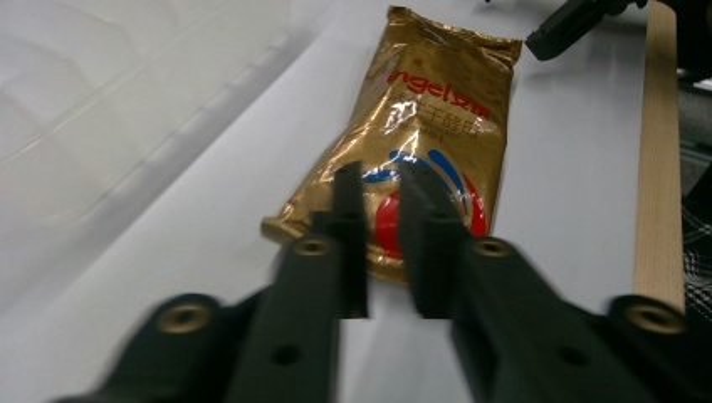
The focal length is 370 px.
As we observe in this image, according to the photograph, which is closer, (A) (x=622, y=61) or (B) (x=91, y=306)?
(B) (x=91, y=306)

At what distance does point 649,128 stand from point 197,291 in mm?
275

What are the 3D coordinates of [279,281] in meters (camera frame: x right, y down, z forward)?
(-0.014, 0.015, 0.069)

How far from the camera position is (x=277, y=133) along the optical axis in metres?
0.213

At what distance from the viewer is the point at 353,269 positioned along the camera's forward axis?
3.46 inches

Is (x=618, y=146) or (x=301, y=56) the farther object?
(x=301, y=56)

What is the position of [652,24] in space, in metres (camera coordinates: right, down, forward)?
(0.245, -0.147, 0.299)

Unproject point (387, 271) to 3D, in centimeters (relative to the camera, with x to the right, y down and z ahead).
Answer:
(1.2, 2.7, 14.4)

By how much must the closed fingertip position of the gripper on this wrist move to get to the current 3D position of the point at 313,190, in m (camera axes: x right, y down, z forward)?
(-0.029, -0.007, 0.051)

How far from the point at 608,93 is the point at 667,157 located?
2.32 inches

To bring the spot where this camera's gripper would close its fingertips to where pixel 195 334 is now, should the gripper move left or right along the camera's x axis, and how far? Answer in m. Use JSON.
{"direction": "left", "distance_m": 0.036}

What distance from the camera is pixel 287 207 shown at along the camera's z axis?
6.54 inches

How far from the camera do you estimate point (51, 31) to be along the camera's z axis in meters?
0.237

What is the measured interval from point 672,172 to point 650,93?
7.3 centimetres

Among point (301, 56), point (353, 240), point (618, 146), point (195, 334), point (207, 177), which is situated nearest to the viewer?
point (195, 334)

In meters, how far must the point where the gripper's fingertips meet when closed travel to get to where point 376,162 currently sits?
0.055

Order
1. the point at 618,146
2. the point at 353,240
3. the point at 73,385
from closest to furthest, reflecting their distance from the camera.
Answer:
the point at 353,240 < the point at 73,385 < the point at 618,146

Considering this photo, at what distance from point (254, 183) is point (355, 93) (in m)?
0.094

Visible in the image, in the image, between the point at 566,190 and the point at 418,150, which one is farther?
the point at 566,190

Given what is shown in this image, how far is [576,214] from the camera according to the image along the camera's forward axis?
186mm

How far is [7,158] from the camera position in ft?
0.434

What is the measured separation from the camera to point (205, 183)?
190 mm

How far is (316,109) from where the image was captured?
0.227m

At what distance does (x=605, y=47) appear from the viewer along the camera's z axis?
27.7 centimetres

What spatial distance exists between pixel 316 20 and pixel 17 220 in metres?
0.232

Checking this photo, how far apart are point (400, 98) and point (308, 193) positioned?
2.58 inches

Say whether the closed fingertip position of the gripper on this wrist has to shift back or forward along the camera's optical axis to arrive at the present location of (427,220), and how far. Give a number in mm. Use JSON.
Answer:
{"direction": "back", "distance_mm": 26}
